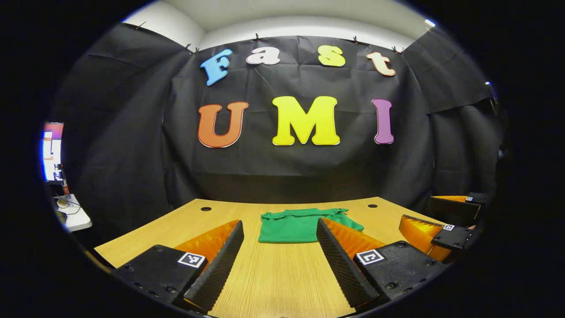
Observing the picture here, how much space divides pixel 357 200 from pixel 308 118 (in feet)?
1.921

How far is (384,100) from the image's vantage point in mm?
666

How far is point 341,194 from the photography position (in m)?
0.736

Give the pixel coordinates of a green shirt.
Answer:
(300, 225)

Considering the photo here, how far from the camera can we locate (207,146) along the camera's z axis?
2.362ft

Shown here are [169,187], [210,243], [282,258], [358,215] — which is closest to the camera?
[210,243]

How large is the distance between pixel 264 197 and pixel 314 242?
0.435 meters

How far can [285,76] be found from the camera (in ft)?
2.296

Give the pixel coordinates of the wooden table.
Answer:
[274, 274]

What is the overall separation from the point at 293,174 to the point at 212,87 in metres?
0.790

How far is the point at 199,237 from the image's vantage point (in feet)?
0.257

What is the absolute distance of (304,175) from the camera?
2.389 feet

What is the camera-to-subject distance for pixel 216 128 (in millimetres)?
724

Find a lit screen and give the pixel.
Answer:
(53,152)

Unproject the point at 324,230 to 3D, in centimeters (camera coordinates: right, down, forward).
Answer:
(3.6, 6.8, 10.4)

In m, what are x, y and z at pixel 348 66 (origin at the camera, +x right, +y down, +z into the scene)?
(0.456, -0.735, 0.678)

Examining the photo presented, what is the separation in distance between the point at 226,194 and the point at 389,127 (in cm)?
108.5

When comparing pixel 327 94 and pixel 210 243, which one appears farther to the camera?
pixel 327 94

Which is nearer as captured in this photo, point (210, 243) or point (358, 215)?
point (210, 243)

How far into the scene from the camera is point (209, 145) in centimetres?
72.1
